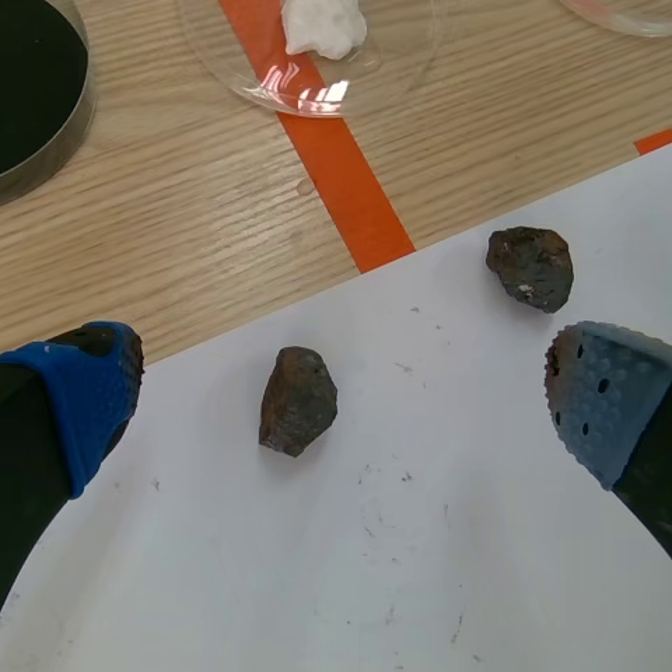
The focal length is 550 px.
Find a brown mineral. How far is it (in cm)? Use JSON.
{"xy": [300, 401], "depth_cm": 13.2}
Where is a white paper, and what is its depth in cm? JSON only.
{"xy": [405, 559], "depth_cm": 14.7}
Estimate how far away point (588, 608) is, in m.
0.151
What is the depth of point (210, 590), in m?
0.139
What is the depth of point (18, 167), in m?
0.156
